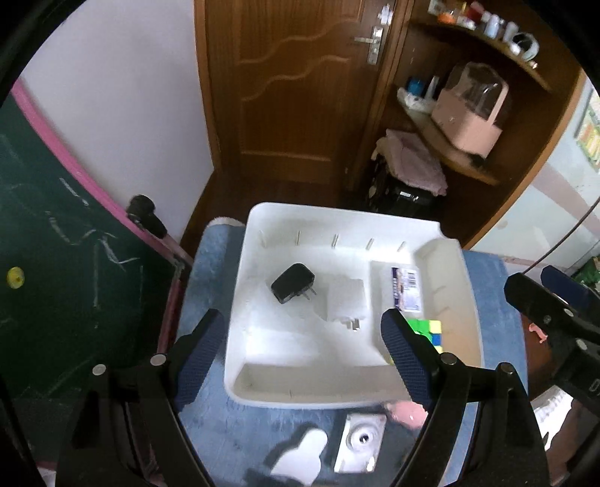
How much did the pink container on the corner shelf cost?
Can't tell from the photo.

Can you tell how far the black plug charger at (293, 283) is from the camera in millimetres?
310 mm.

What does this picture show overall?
A wrist or gripper camera looks down at a white tray holding a few small items, including plug chargers and a colourful cube, on a blue surface in a room with a wooden door and corner shelves.

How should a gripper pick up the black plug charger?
Grip its body gently, avoiding the prongs.

Give me the depth of the colour cube at (431, 330). Answer in millimetres.
253 mm.

From where the camera sits, does the surface at (179, 119) lie nearer than the brown door at (293, 94)? Answer yes or no.
Yes.

